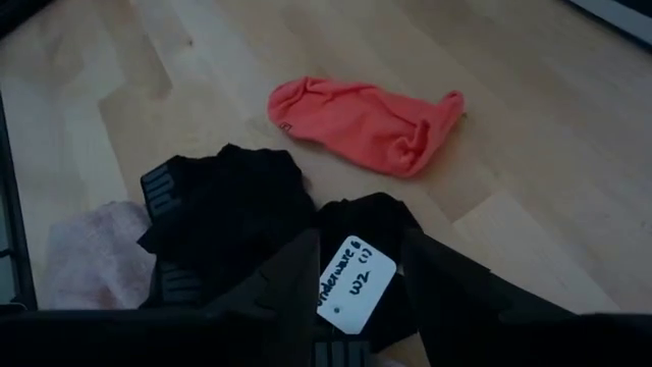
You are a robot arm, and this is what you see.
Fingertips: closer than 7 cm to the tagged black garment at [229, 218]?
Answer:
No
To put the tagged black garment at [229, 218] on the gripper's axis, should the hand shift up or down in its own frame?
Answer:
Down
